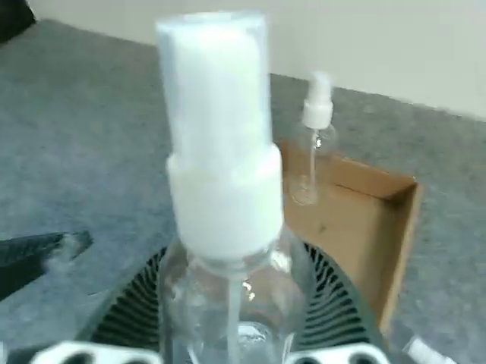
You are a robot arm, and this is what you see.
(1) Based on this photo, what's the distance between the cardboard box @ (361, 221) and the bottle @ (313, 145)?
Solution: ~10 cm
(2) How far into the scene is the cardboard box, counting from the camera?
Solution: Its depth is about 34 cm.
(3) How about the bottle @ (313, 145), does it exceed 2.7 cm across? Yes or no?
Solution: Yes
